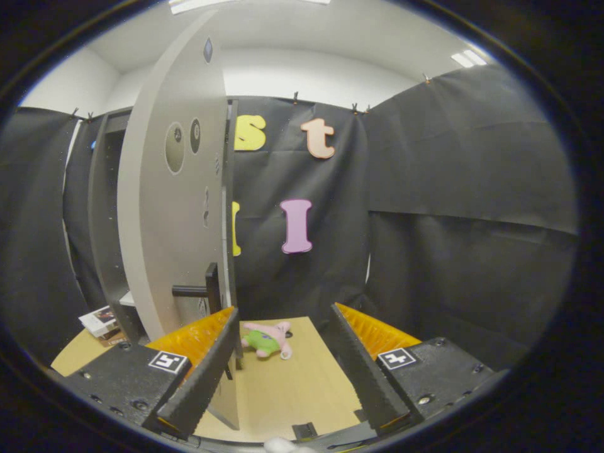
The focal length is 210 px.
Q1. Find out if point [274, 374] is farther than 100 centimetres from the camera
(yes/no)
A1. no

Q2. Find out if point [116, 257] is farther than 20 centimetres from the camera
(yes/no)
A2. yes

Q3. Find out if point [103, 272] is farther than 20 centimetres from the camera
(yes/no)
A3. yes

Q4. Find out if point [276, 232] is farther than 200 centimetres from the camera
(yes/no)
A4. no

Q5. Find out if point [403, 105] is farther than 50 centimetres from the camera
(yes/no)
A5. yes

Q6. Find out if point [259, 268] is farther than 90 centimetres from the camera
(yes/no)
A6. yes

